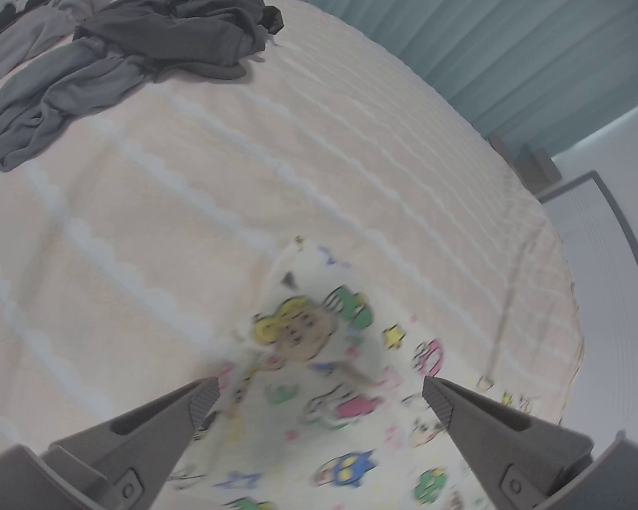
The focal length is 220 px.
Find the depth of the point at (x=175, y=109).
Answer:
17.6cm
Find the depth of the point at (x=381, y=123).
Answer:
33.8cm
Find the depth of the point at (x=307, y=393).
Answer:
13.0cm
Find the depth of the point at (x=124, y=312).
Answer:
10.7cm
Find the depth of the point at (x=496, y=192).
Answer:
54.4cm
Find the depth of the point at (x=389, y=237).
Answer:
23.1cm
